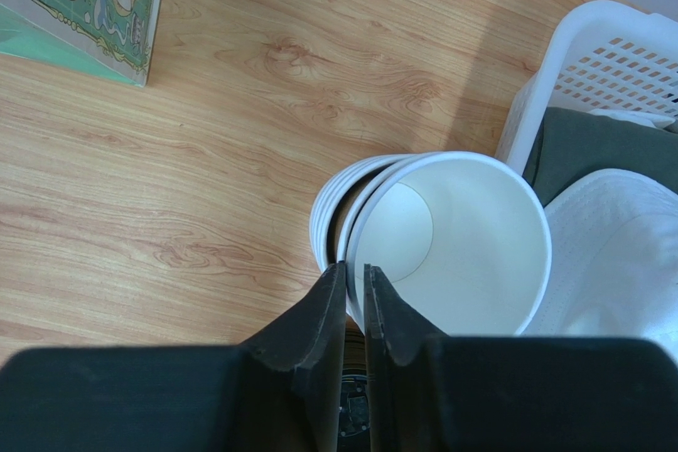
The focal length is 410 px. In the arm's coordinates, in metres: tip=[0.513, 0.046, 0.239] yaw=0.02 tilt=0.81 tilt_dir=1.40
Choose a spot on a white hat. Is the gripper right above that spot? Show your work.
White hat: pixel (654, 281)
Going straight down, the gripper lands at: (311, 223)
Error right in the picture ~ 0.167 m
Error up in the picture ~ -0.020 m
Picture right, in the arm's axes = (cos(yaw), sin(yaw)) = (cos(0.02), sin(0.02)) = (1.000, 0.020)
Picture up, in the arm's axes = (-sin(yaw), cos(yaw)) = (-0.020, 1.000)
Move = error right * picture right + error up * picture up = 0.167 * (1.000, 0.020) + (-0.020) * (-0.020, 1.000) = (0.167, -0.017) m
Target = tip + move = (0.513, 0.046) + (0.167, -0.017) = (0.680, 0.029) m
Length of the move = sqrt(0.167**2 + (-0.017)**2) = 0.168 m
Lined up (within 0.02 m)? 0.168 >= 0.02, so no
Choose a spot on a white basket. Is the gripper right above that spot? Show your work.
White basket: pixel (629, 61)
Going straight down, the gripper lands at: (311, 223)
Error right in the picture ~ 0.237 m
Error up in the picture ~ 0.124 m
Picture right, in the arm's axes = (cos(yaw), sin(yaw)) = (cos(0.02), sin(0.02)) = (1.000, 0.020)
Picture up, in the arm's axes = (-sin(yaw), cos(yaw)) = (-0.020, 1.000)
Move = error right * picture right + error up * picture up = 0.237 * (1.000, 0.020) + 0.124 * (-0.020, 1.000) = (0.235, 0.129) m
Target = tip + move = (0.513, 0.046) + (0.235, 0.129) = (0.748, 0.175) m
Length of the move = sqrt(0.235**2 + 0.129**2) = 0.268 m
Lined up (within 0.02 m)? 0.268 >= 0.02, so no
